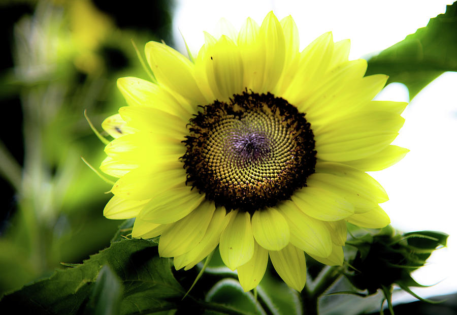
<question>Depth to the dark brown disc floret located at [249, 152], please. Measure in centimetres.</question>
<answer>~32.9 centimetres.</answer>
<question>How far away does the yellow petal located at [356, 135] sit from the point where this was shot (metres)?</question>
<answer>~0.295 metres.</answer>
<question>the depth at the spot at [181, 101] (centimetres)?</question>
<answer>~31.0 centimetres.</answer>
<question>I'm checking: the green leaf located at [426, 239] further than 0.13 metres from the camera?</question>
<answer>Yes.</answer>
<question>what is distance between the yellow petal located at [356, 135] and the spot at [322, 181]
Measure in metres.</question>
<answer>~0.029 metres.</answer>
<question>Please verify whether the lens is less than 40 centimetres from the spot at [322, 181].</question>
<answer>Yes.</answer>
